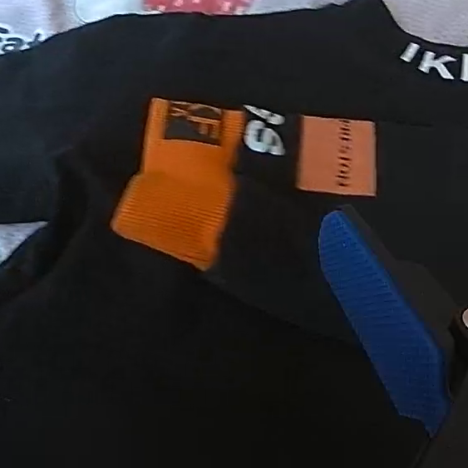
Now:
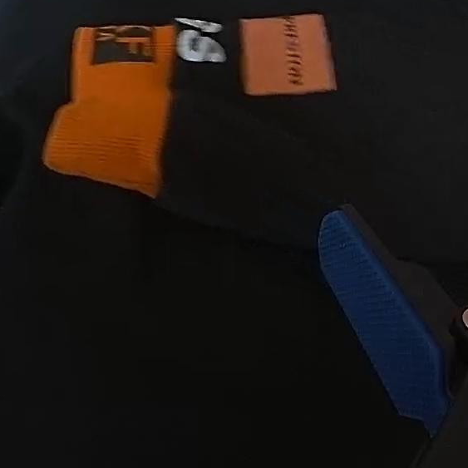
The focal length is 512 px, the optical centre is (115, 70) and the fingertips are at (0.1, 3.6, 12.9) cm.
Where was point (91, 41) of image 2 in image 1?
[164, 114]
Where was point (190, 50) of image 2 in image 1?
[256, 140]
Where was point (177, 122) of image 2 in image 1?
[234, 207]
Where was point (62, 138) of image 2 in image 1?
[132, 208]
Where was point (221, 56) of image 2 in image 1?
[281, 149]
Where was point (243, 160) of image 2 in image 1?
[286, 250]
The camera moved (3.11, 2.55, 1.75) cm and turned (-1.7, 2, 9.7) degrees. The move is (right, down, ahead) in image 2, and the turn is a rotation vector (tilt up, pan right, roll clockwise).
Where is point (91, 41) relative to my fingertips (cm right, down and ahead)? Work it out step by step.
Match in image 1: (164, 114)
Lens distortion: small
With the camera's turn undone = (164, 114) rotated by (1.7, -2, -9.7) degrees = (151, 91)
Shift in x = 151 - 91 = 60 px
Pixels from centre = 151 - 115 = 36 px
Depth = (focal length × move right - pixels from centre × move ahead) / shift = (512 × 3.11 - 36 × 1.75) / 60 = (1592.32 - 63) / 60 = 1529.32 / 60 = 25.5 cm
Right of the camera = (x - centre x) × depth / focal length = (91 - 115) × 25.5 / 512 = -1.2 cm
Down from the camera = (y - centre y) × depth / focal length = (41 - 70) × 25.5 / 512 = -1.4 cm
From the fingertips = (right, down, depth) - fingertips = (-1.2, -1.4, 25.5) - (0.1, 3.6, 12.9) = (-1.3, -5.0, 12.6) cm
Is that point where the fingertips would close? no
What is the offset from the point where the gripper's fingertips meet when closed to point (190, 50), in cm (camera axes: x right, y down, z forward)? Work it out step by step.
Match in image 1: (256, 140)
Lens distortion: small
With the camera's turn undone = (256, 140) rotated by (1.7, -2, -9.7) degrees = (245, 101)
Shift in x = 245 - 190 = 55 px
Pixels from centre = 245 - 115 = 130 px
Depth = (focal length × move right - pixels from centre × move ahead) / shift = (512 × 3.11 - 130 × 1.75) / 55 = (1592.32 - 227.5) / 55 = 1364.82 / 55 = 24.8 cm
Right of the camera = (x - centre x) × depth / focal length = (190 - 115) × 24.8 / 512 = 3.6 cm
Down from the camera = (y - centre y) × depth / focal length = (50 - 70) × 24.8 / 512 = -1.0 cm
From the fingertips = (right, down, depth) - fingertips = (3.6, -1.0, 24.8) - (0.1, 3.6, 12.9) = (3.5, -4.6, 11.9) cm
Is that point where the fingertips would close? no
